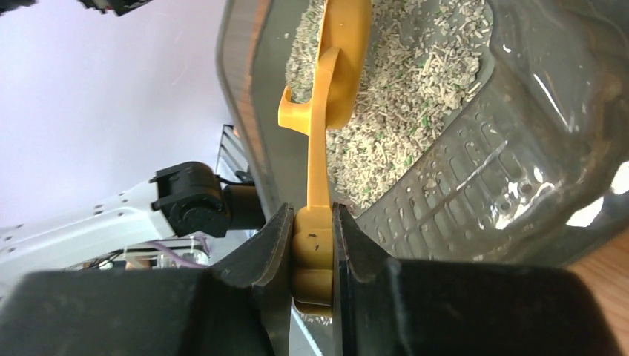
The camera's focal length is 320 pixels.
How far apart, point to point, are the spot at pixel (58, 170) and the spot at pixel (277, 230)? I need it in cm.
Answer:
65.8cm
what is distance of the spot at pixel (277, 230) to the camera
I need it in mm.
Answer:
110mm
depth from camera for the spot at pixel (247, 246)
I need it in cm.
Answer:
9.6cm
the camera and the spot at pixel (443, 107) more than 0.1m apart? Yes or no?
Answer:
Yes
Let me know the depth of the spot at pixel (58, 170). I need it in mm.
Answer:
583mm
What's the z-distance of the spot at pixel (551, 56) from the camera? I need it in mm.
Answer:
103mm
